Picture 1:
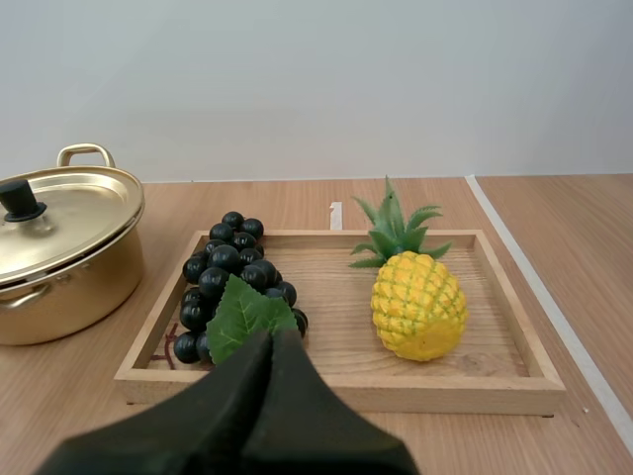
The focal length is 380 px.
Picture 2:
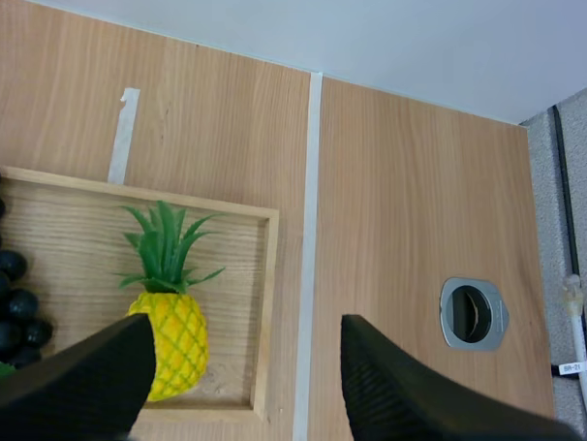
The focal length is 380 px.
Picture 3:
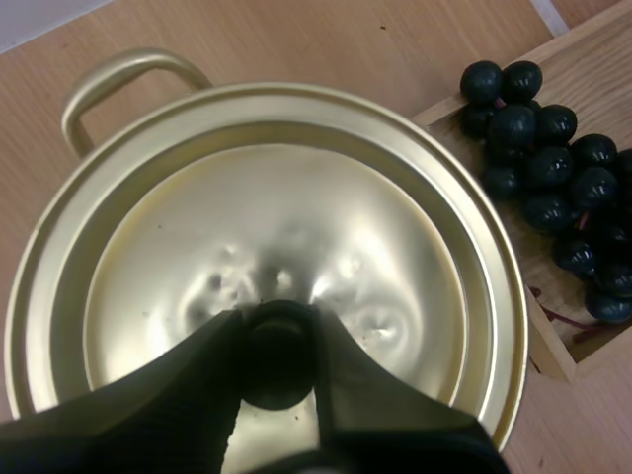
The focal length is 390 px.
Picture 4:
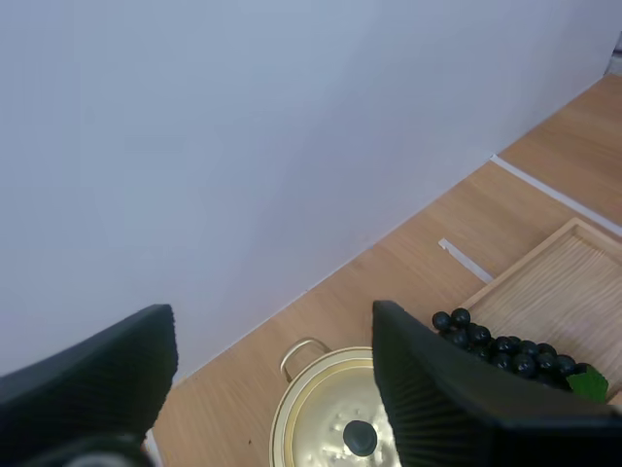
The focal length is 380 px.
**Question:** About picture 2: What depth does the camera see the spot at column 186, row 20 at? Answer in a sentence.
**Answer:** It's 31.9 centimeters away.

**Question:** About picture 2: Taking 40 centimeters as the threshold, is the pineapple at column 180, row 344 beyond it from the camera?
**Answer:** No.

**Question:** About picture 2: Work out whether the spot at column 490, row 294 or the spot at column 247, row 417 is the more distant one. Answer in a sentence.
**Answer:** The spot at column 490, row 294 is deeper.

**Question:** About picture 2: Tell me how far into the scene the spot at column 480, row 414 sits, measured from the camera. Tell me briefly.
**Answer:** 6.1 centimeters.

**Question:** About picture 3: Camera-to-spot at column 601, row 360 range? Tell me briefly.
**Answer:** Maybe 19.7 centimeters.

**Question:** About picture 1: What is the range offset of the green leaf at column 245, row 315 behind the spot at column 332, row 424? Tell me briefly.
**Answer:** 15.9 centimeters more distance.

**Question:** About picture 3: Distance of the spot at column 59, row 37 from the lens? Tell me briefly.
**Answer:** 21.1 centimeters or so.

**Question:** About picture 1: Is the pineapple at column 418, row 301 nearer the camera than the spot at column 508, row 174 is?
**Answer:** Yes.

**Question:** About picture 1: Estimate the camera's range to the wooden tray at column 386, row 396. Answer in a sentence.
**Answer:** I'd say 22.2 centimeters.

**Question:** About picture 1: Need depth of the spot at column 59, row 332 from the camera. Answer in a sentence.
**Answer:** It's about 27.9 centimeters away.

